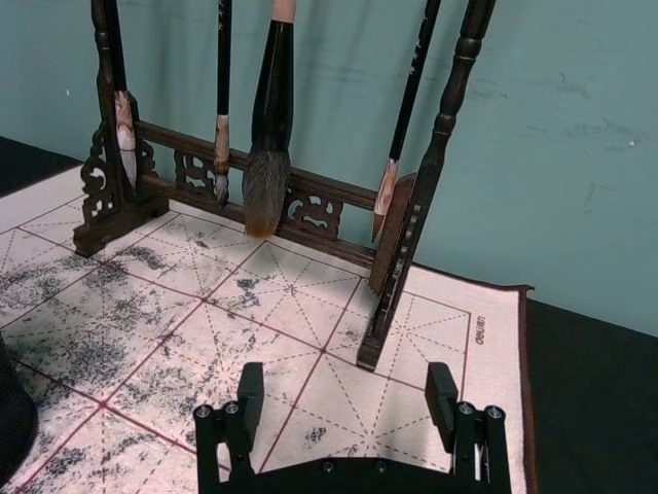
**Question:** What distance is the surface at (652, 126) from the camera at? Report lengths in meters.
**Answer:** I'd estimate 0.297 m.

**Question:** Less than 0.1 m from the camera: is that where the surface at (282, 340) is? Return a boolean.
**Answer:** False

